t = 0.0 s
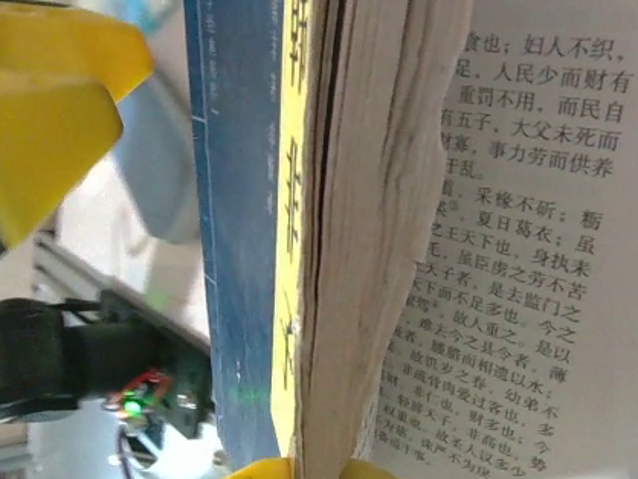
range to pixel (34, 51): 189 mm
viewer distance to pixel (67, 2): 668 mm
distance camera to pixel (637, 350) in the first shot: 224 mm
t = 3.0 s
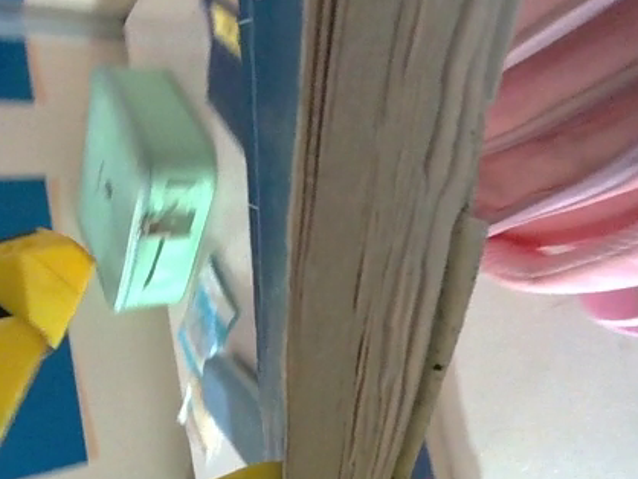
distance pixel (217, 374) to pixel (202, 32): 380 mm
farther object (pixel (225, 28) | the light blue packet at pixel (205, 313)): The light blue packet at pixel (205, 313)
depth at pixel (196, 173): 660 mm
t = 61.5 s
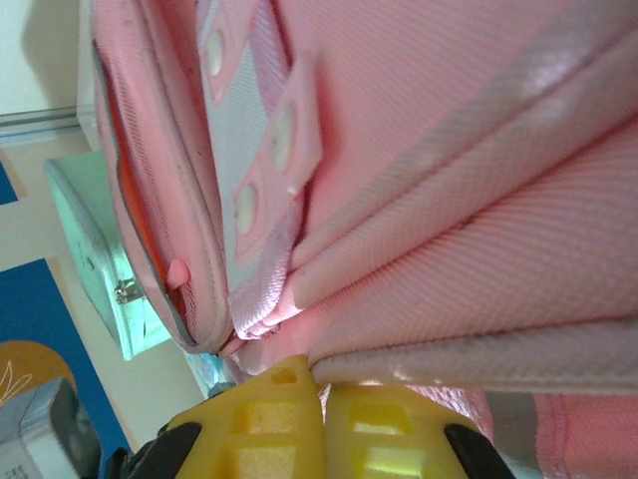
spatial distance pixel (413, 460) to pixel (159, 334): 580 mm
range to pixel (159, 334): 574 mm
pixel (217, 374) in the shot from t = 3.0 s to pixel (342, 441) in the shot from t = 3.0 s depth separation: 572 mm
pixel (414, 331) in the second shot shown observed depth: 64 mm
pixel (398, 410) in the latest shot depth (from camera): 70 mm
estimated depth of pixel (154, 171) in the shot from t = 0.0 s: 432 mm
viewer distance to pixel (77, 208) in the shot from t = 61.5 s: 464 mm
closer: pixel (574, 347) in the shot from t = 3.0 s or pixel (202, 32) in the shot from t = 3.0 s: Pixel (574, 347) in the shot from t = 3.0 s
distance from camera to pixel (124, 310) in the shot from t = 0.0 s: 528 mm
